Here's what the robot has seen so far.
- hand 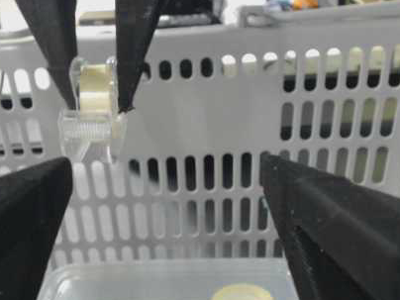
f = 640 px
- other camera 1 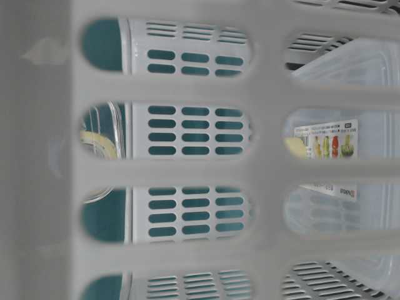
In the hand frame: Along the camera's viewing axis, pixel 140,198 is four hundred twelve millimetres out.
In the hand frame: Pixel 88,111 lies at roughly two hundred thirty-four millimetres from the camera.
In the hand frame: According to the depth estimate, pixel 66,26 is two hundred sixty-three millimetres from the camera.
